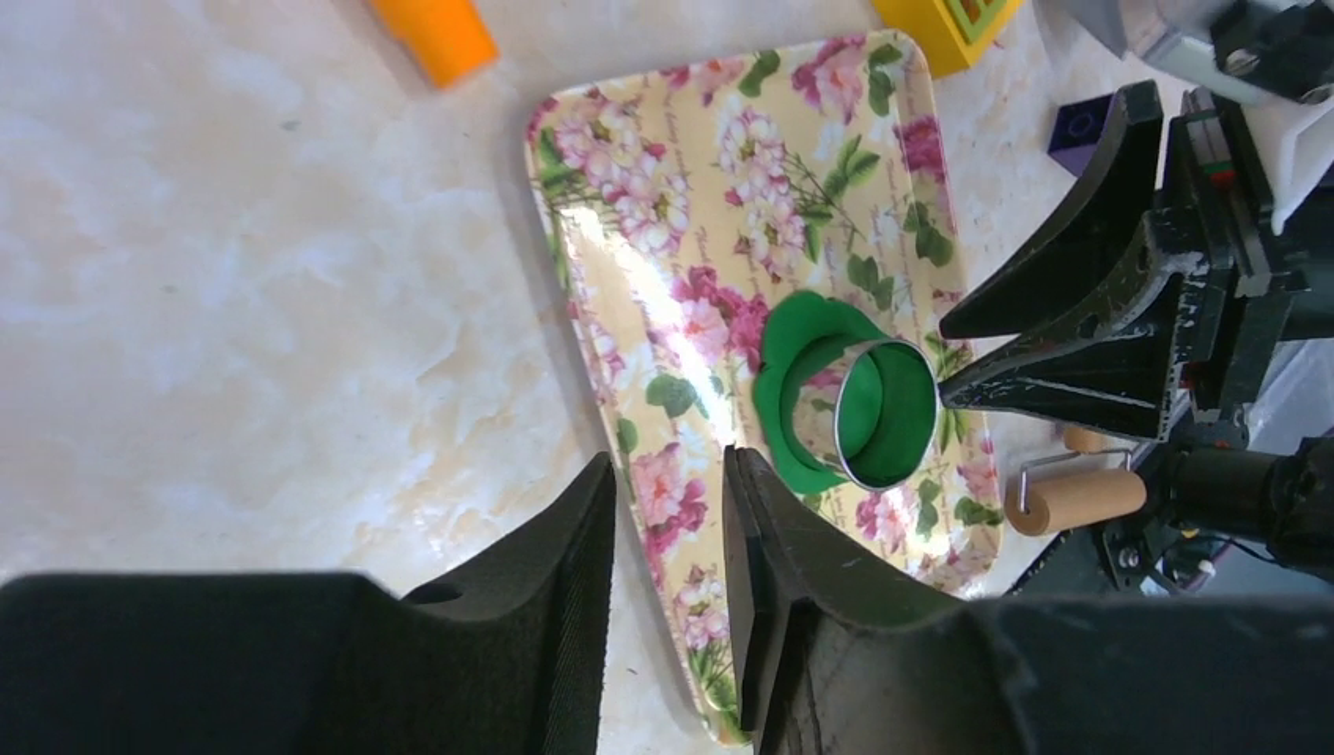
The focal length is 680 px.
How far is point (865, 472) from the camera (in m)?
0.336
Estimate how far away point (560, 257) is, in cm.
25.8
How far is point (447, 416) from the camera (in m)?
0.252
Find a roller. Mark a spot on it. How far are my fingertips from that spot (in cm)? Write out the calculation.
Where the fingertips would meet: pixel (678, 466), depth ~ 14.9 cm
Roller: pixel (1095, 496), depth ~ 41.9 cm
Ahead = object depth - fingertip depth = 41.9 - 14.9 = 27.0 cm
Right of the fingertips ~ 25.9 cm
Down from the fingertips ~ 5.5 cm
Straight-line distance = sqrt(ahead**2 + right**2 + down**2) = sqrt(27.0**2 + 25.9**2 + 5.5**2) = 37.8 cm
